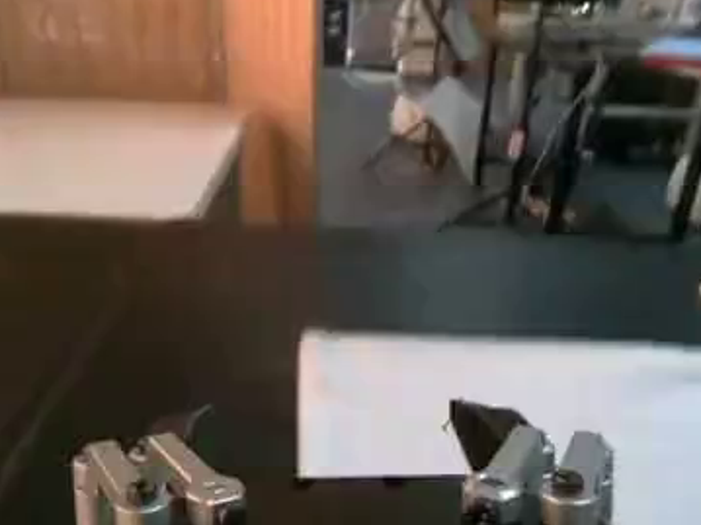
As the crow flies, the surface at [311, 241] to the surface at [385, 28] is 21.1 feet.
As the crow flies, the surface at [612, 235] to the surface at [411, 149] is 4.9 feet.
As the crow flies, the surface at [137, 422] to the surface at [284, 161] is 2.8 feet.
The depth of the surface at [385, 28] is 21.8 feet.
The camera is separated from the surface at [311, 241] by 2.2 feet.
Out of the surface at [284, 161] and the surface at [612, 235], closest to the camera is the surface at [284, 161].
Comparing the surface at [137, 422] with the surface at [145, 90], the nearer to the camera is the surface at [137, 422].
